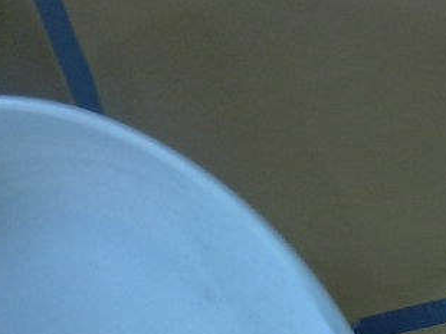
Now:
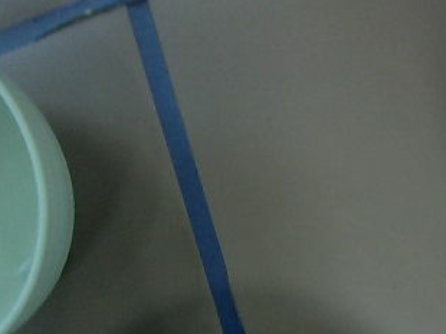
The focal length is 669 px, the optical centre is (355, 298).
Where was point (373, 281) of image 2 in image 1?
[279, 95]
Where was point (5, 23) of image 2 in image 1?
out of view
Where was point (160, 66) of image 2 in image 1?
out of view
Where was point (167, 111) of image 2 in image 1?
out of view
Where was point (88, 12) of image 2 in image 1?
out of view
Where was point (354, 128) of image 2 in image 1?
out of view
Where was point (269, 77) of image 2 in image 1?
out of view
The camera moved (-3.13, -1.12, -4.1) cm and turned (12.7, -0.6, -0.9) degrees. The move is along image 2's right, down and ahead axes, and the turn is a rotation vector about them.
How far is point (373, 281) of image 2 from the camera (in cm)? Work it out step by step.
Same point in image 1: (279, 95)
Lens distortion: small
Corrected for the turn = (279, 95) rotated by (-12.7, 0.6, 0.9) degrees = (291, 248)
Parallax in x = 291 − 373 = -82 px
Pixels from centre = 291 − 355 = -64 px
Depth = (focal length × move right − pixels from centre × move ahead) / parallax = (669 × (-3.13) − (-64) × (-4.1)) / (-82) = (-2093.97 − 262.4) / (-82) = -2356.37 / (-82) = 28.7 cm
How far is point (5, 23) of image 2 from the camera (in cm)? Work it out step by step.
Same point in image 1: out of view, so can't triangulate
Estimated depth ≈ 29.4 cm
